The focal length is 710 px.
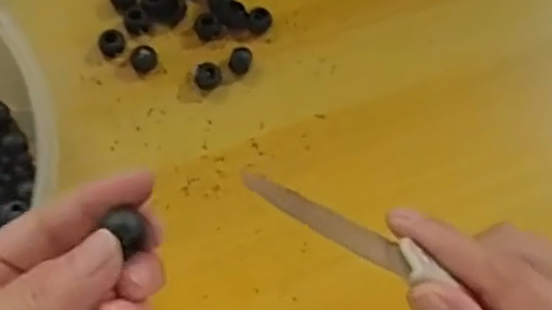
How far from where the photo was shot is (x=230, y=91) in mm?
408

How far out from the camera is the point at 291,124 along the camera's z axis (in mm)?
405

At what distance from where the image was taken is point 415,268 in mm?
247

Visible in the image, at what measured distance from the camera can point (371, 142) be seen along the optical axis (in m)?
0.417

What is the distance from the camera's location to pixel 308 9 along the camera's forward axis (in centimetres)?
43.5

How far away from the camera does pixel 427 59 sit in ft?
1.423

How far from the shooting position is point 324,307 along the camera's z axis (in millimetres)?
362

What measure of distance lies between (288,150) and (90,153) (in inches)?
4.36

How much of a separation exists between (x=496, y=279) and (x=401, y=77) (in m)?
0.194

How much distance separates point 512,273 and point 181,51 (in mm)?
233

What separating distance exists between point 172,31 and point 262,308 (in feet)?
0.556

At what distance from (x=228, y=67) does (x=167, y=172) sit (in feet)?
0.234

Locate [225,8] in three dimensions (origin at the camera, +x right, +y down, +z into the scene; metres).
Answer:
(-0.030, -0.087, 0.417)

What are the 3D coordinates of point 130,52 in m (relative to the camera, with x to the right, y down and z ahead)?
(-0.086, -0.060, 0.412)

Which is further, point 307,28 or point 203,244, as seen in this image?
point 307,28

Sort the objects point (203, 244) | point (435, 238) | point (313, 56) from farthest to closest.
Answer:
point (313, 56)
point (203, 244)
point (435, 238)

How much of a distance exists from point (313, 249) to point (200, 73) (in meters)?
0.119

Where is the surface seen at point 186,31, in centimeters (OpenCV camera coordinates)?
(-5.3, -7.3, 41.8)

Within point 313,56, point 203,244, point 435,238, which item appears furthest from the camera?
point 313,56

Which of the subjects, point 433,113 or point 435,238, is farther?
point 433,113

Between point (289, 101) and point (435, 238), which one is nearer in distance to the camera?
point (435, 238)

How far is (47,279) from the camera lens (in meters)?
0.207

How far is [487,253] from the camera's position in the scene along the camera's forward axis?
259mm
